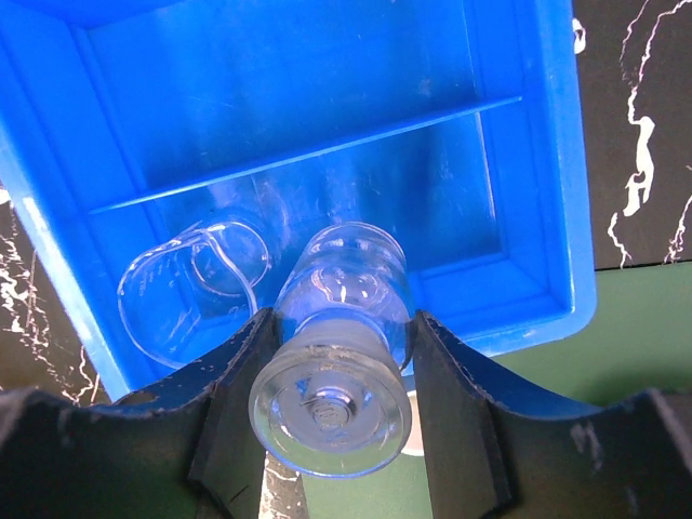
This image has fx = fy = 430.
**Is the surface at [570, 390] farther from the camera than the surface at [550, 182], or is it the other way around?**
surface at [570, 390]

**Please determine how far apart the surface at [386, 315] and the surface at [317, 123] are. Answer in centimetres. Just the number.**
12.7

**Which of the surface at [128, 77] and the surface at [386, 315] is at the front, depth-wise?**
surface at [386, 315]

